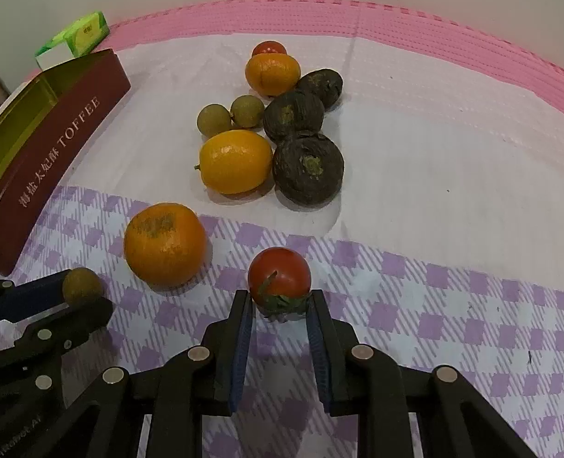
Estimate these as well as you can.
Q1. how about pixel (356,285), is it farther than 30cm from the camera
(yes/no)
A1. no

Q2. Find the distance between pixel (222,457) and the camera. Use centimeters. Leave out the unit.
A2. 9.5

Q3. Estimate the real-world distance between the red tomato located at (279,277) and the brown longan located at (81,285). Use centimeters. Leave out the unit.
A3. 10.5

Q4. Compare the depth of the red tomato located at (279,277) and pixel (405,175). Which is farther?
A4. pixel (405,175)

